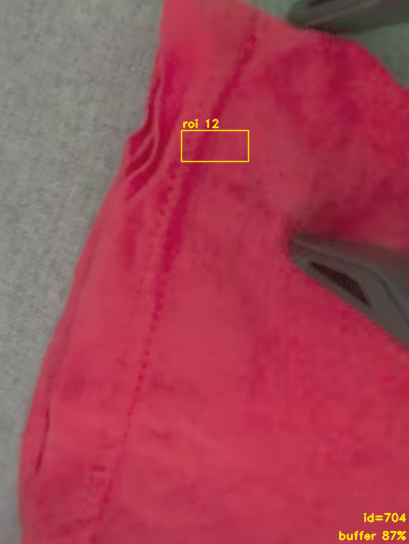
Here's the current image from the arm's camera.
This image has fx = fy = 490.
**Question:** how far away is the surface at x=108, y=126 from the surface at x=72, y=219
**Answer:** 2.9 cm

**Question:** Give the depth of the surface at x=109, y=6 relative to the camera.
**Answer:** 12.0 cm

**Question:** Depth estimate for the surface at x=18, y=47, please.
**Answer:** 13.0 cm

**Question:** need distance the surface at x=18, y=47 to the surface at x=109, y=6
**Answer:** 3.0 cm

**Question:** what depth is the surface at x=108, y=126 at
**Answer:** 12.9 cm

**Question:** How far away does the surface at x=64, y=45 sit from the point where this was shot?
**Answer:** 12.6 cm

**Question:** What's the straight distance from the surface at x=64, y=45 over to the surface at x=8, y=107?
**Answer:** 2.5 cm

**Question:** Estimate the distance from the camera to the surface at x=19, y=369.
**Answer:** 15.6 cm

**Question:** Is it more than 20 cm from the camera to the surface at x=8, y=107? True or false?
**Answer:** false

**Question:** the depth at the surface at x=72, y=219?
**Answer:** 14.0 cm

